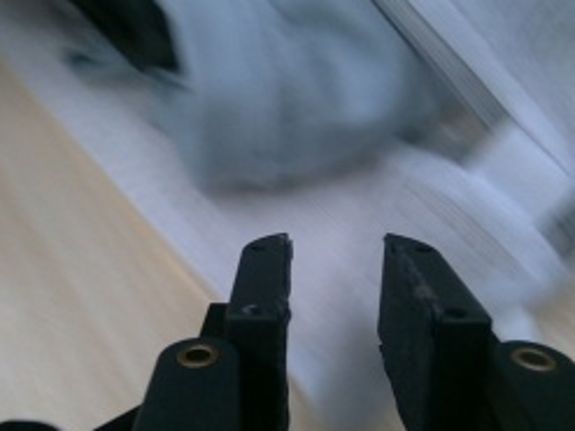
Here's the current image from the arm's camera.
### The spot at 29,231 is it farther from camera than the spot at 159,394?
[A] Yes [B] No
A

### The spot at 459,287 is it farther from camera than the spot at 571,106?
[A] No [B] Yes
A

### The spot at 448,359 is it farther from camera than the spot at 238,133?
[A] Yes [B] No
B

